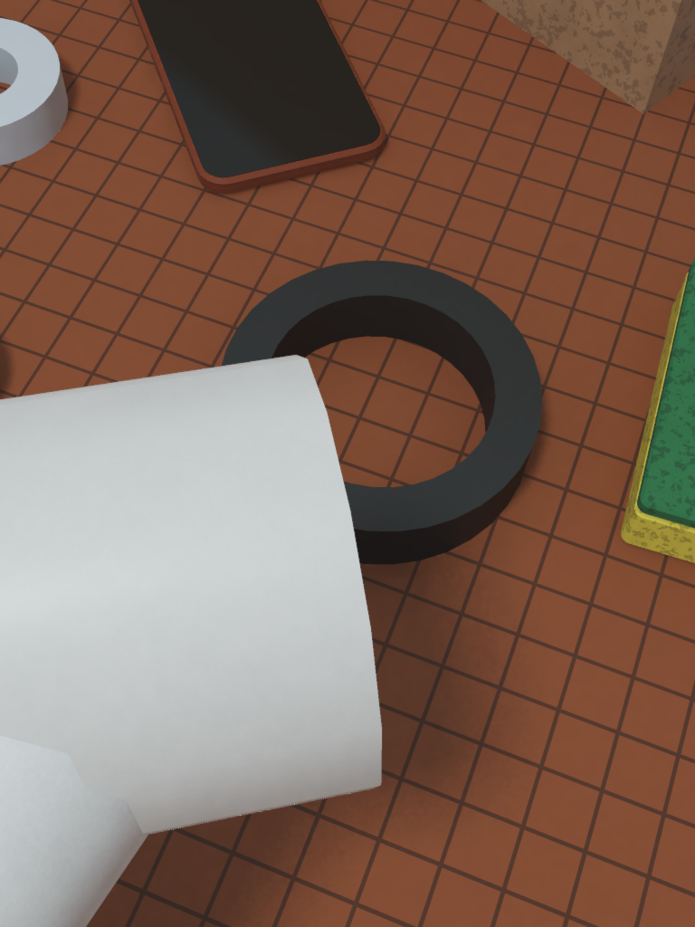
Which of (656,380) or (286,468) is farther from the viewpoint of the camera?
(656,380)

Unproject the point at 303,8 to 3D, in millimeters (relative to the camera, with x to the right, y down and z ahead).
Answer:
(-19, -195, 497)

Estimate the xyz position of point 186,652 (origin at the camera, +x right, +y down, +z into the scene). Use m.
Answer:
(-0.024, 0.028, 0.173)

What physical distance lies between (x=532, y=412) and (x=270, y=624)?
220 millimetres

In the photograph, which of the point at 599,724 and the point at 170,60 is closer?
the point at 599,724

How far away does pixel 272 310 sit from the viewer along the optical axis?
39.7cm

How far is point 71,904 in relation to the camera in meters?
0.18

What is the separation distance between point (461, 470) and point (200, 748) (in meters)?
0.20

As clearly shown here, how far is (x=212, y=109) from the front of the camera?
1.527ft

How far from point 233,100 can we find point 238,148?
2.7cm

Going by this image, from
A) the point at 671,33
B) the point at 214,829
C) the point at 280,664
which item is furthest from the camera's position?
the point at 671,33

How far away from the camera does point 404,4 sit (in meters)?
0.51

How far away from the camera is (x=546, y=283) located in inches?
17.21

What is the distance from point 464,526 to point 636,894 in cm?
11.9

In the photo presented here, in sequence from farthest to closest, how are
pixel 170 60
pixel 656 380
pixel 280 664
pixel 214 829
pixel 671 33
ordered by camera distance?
pixel 170 60 → pixel 671 33 → pixel 656 380 → pixel 214 829 → pixel 280 664

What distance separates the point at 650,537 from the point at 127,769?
0.778 ft

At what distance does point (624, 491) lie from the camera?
0.39 m

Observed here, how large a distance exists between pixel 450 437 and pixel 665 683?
0.355 ft

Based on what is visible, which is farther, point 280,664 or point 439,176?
point 439,176

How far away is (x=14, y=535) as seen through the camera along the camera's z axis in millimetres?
174

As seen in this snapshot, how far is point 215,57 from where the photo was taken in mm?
480

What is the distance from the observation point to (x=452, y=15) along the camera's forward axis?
0.51 meters

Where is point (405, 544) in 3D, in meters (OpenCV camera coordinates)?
(0.018, 0.026, 0.365)
